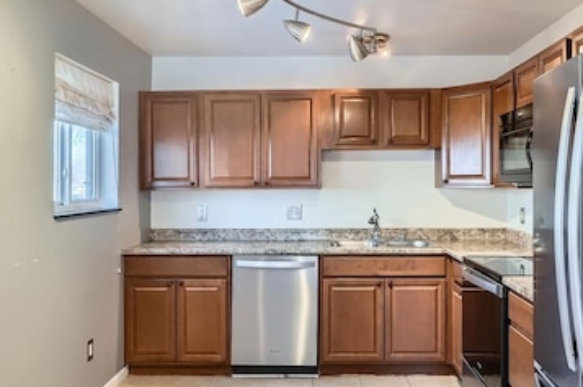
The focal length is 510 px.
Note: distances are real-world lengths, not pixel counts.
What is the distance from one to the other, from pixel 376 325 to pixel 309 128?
1519mm

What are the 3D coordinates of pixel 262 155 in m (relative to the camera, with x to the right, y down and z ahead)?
(-0.22, -0.29, 3.88)

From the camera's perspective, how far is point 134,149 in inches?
151

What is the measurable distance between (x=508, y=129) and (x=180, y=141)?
7.70 ft

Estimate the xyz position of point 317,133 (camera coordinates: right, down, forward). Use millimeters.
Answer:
(201, -468, 3860)

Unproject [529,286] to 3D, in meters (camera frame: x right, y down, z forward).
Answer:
(1.05, 0.41, 2.23)

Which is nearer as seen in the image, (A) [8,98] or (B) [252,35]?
(A) [8,98]

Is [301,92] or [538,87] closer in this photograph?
[538,87]

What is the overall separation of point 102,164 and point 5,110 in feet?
4.09

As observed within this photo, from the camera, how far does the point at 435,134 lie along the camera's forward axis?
3.83 meters

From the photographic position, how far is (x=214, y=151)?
3.90 metres

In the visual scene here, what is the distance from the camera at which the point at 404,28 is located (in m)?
3.29

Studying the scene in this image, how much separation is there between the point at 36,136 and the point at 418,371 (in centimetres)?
287

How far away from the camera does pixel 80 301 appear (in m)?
2.97

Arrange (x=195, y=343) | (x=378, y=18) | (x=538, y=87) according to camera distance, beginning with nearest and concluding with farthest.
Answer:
(x=538, y=87)
(x=378, y=18)
(x=195, y=343)

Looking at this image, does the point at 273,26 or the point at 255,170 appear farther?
the point at 255,170

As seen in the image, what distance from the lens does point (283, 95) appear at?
3839mm

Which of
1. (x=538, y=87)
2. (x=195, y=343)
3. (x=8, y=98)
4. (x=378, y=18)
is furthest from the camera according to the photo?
(x=195, y=343)

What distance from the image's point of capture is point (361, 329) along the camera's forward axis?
3.59m

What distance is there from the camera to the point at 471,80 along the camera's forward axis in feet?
13.5

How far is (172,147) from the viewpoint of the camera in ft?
12.9

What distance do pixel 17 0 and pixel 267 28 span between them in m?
1.51

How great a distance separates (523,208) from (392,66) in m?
1.50
